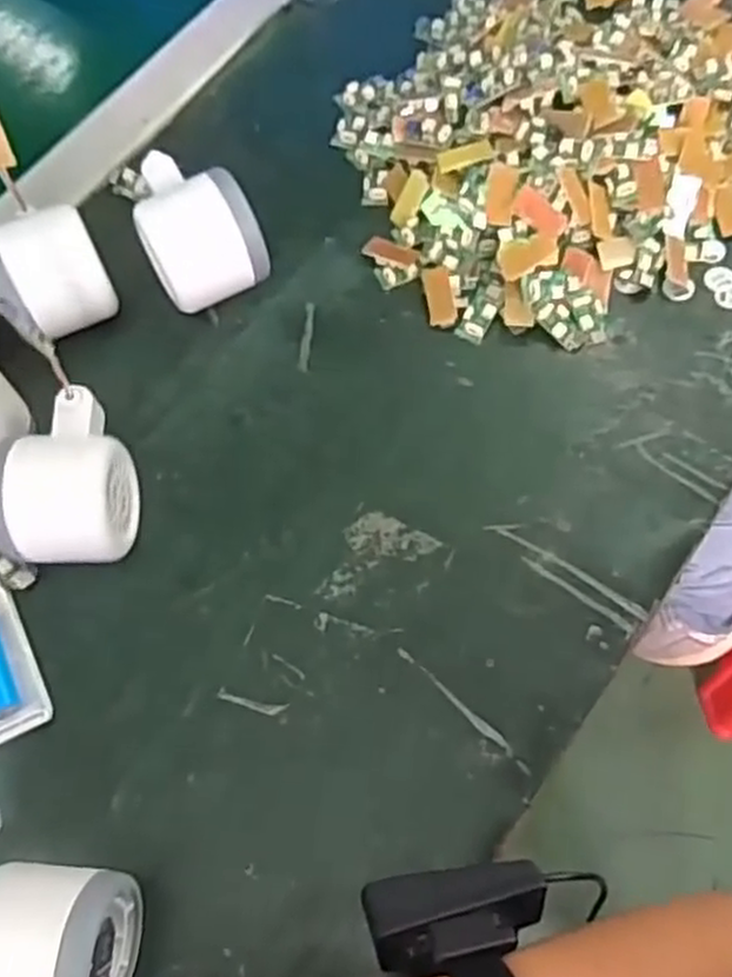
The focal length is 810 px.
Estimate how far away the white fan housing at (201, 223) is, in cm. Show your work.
Endpoints: (151, 152), (223, 301)
Physical span ~ 9.0 cm
Span in the image = sqrt((223 - 151)**2 + (301 - 152)**2) = 165 px
Distance = focal length * physical span / span in the image = 810 * 9.0 / 165 = 44.2 cm
